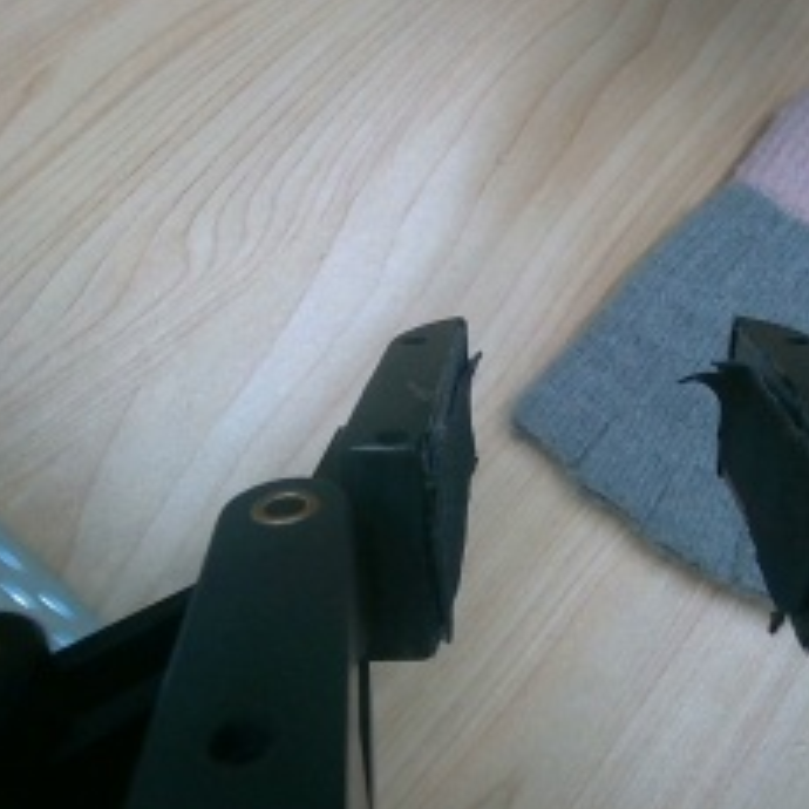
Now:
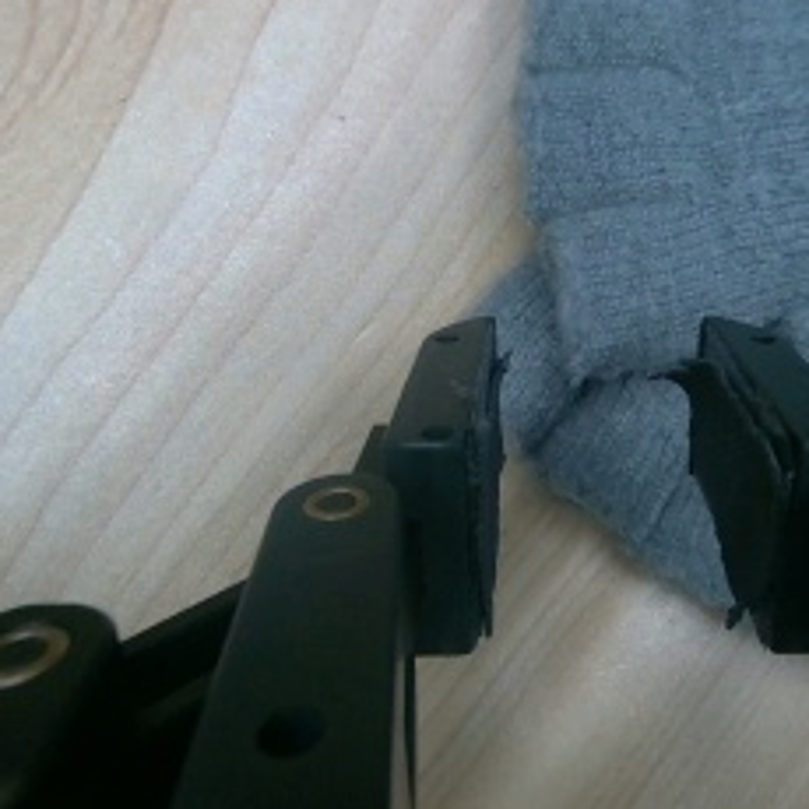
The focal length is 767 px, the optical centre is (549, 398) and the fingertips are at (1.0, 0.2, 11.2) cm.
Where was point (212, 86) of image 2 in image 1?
[376, 248]
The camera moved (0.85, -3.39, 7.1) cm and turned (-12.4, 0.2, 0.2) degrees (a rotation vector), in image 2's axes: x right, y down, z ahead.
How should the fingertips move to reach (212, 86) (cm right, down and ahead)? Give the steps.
In image 1: (376, 248)
Lens distortion: small
Corrected for the turn = (376, 248) rotated by (12.4, -0.2, -0.2) degrees = (360, 66)
Disparity in x = 360 - 212 = 148 px
Pixels from centre = 360 - 549 = -189 px
Depth = (focal length * move right - pixels from centre * move ahead) / disparity = (767 * 0.85 - (-189) * 7.1) / 148 = (651.95 - (-1341.9)) / 148 = 1993.85 / 148 = 13.5 cm
Right of the camera = (x - centre x) * depth / focal length = (212 - 549) * 13.5 / 767 = -5.9 cm
Down from the camera = (y - centre y) * depth / focal length = (86 - 398) * 13.5 / 767 = -5.5 cm
Offset = (right, down, depth) - fingertips = (-5.9, -5.5, 13.5) - (1.0, 0.2, 11.2) = (-6.9, -5.7, 2.3) cm
Would the fingertips close on that exact spot? no
